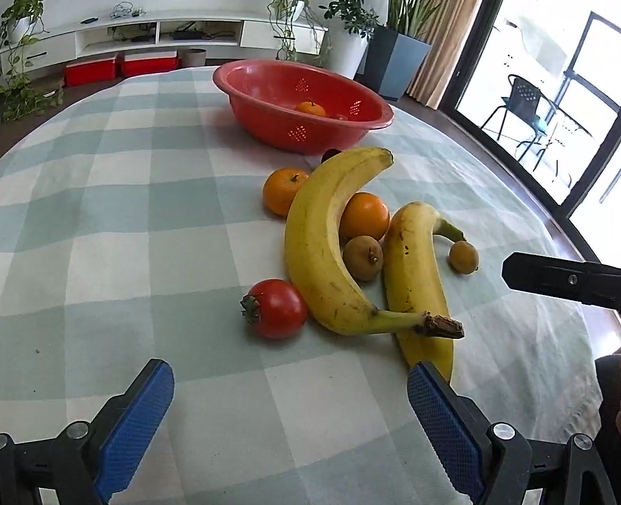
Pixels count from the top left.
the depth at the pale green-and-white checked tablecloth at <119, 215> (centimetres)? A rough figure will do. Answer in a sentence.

Along the camera's viewing axis, the pale green-and-white checked tablecloth at <119, 215> is 21 centimetres out.

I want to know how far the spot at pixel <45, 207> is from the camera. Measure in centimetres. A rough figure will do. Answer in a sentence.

Seen from the camera, the spot at pixel <45, 207> lies at a depth of 19 centimetres.

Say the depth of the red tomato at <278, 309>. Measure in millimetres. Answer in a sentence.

The z-distance from the camera to the red tomato at <278, 309> is 163 millimetres.

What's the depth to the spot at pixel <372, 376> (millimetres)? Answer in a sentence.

From where the picture was taken, the spot at pixel <372, 376> is about 178 millimetres away.

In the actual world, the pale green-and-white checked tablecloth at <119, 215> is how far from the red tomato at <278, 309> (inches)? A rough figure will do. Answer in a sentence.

The vector from the pale green-and-white checked tablecloth at <119, 215> to the red tomato at <278, 309> has a length of 6 inches.

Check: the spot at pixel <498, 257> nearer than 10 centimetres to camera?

nope

